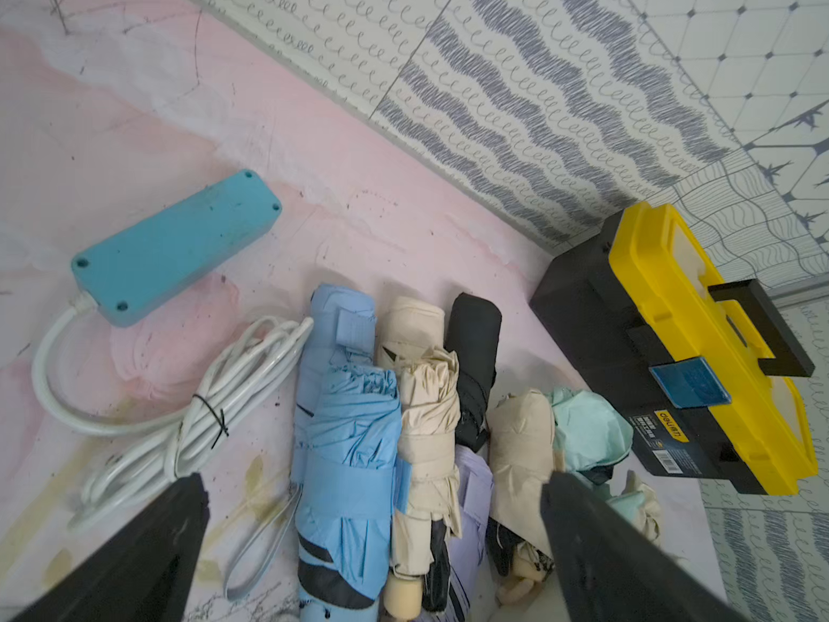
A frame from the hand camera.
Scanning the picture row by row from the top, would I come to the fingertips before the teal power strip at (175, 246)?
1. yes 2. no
2

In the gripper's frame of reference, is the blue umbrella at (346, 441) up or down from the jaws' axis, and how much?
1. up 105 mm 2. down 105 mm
2

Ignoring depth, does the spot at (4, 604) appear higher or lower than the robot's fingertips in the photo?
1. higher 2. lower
2

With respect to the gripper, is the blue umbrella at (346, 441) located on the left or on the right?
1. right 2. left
2

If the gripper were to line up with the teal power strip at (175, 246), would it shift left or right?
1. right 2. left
2

